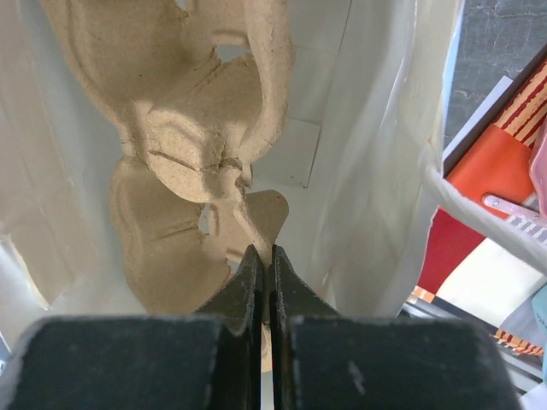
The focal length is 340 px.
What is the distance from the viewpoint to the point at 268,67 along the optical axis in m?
0.099

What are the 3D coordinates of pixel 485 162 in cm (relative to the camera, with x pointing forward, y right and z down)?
(32.5, 20.9, -4.2)

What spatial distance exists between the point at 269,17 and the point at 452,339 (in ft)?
0.302

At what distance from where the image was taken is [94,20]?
0.129m

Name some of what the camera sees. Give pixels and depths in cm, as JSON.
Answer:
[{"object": "pulp carrier", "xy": [189, 112], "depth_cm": 12.2}]

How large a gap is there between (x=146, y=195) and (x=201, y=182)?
0.054m

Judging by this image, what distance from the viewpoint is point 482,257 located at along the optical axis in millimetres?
376

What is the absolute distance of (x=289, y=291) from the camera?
0.092 m

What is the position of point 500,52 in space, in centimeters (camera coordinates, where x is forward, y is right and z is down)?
(29.0, 20.1, -13.5)

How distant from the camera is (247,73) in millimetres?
130

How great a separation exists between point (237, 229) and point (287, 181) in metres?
0.174

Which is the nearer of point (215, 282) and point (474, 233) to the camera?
point (215, 282)

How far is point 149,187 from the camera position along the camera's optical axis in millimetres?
164

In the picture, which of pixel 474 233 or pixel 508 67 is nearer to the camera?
pixel 508 67

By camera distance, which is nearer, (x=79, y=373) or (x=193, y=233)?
(x=79, y=373)

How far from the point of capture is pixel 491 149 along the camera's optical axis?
31.9 cm

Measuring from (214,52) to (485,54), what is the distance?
10.74 inches

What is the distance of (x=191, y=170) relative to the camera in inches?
4.92
